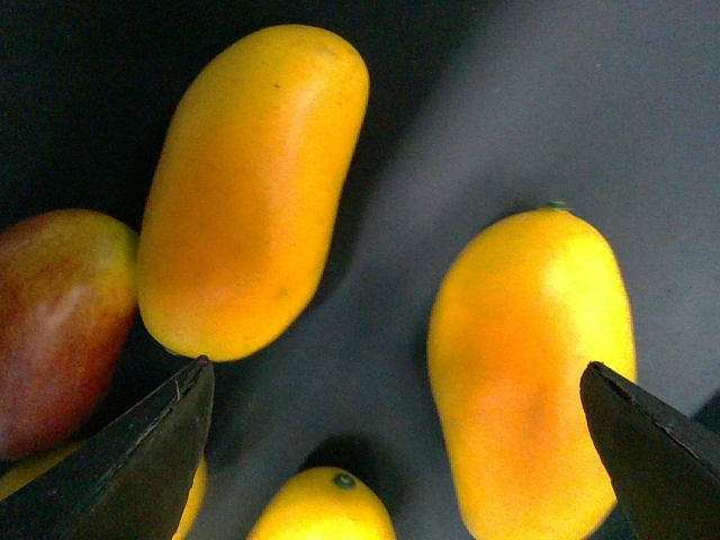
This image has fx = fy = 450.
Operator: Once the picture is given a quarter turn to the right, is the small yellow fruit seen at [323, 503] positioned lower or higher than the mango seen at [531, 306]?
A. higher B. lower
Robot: A
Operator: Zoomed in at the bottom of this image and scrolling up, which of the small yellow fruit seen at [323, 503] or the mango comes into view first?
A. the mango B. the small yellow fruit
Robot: B
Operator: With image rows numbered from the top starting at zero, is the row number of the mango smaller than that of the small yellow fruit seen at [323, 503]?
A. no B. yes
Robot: B
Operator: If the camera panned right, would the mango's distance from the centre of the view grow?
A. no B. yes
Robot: A
